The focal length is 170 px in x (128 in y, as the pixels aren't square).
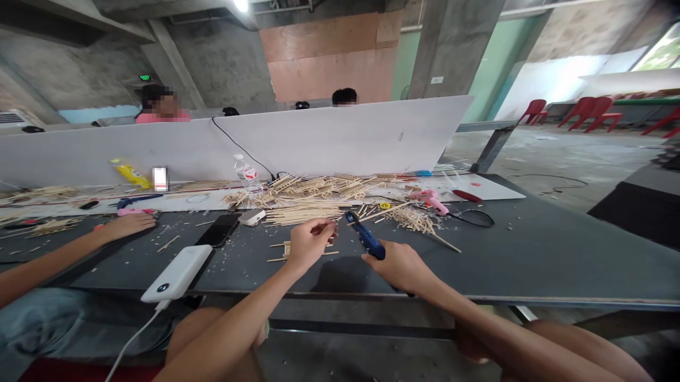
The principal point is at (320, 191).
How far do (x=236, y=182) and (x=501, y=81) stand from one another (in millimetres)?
10065

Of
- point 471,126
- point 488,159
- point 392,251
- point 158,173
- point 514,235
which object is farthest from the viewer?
point 158,173

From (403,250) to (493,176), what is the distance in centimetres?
83.6

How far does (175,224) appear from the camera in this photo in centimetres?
61.6

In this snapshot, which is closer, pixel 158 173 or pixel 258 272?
pixel 258 272

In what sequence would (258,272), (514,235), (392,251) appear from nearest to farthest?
(392,251) < (258,272) < (514,235)

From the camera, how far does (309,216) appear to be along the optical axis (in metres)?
0.559

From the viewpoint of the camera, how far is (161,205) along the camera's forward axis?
758mm

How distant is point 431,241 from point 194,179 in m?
1.234

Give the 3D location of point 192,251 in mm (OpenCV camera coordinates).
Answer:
(-324, 202, 427)

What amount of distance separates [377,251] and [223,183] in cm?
92.6

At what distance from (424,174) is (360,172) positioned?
0.998 feet

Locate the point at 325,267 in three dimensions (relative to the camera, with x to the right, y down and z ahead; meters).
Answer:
(0.010, 0.228, 0.382)

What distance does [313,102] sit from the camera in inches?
110.83

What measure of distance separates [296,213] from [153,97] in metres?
1.988

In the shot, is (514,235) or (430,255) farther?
(514,235)

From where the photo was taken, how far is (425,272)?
0.796 feet

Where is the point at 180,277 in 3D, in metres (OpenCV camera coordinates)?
(-0.304, 0.248, 0.365)

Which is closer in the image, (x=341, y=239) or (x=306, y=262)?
(x=306, y=262)

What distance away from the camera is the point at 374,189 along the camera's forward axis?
2.277 feet

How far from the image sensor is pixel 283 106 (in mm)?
3679

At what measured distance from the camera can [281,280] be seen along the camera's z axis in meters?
0.274

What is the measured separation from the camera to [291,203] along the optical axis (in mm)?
645
